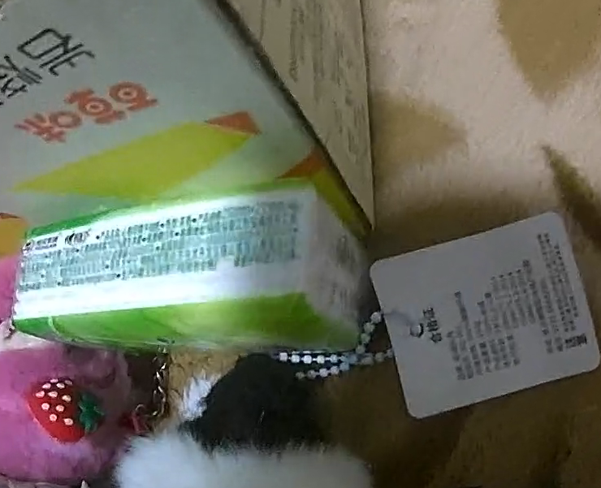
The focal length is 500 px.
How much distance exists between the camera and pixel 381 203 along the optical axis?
139 millimetres

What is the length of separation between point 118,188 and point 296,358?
0.061 metres

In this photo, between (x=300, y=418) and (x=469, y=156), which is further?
(x=469, y=156)

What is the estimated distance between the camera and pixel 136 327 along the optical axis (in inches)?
3.84

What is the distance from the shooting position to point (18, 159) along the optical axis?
8.8 centimetres

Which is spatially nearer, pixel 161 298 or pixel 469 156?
pixel 161 298

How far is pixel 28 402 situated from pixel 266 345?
61 mm

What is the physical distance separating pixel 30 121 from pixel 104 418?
0.079m

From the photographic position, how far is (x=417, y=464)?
4.47 inches

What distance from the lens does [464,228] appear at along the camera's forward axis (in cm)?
12.8

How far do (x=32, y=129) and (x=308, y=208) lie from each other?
0.052 meters

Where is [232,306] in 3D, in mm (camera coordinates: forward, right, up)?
(88, -12, -11)

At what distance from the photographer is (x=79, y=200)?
0.107 m

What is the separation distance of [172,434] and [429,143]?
104 mm

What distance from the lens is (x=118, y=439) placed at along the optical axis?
0.394ft

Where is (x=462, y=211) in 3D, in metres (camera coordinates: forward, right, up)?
(0.130, 0.043, 0.010)

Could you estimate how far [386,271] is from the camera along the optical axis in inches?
5.00

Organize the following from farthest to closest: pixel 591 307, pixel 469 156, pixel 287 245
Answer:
pixel 469 156 → pixel 591 307 → pixel 287 245

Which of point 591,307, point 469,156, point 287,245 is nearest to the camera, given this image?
point 287,245

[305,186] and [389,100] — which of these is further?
[389,100]

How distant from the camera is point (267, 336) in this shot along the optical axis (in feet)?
0.317

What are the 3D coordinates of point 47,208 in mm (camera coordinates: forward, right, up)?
(111, -60, 11)

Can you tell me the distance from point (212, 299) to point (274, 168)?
1.11 inches
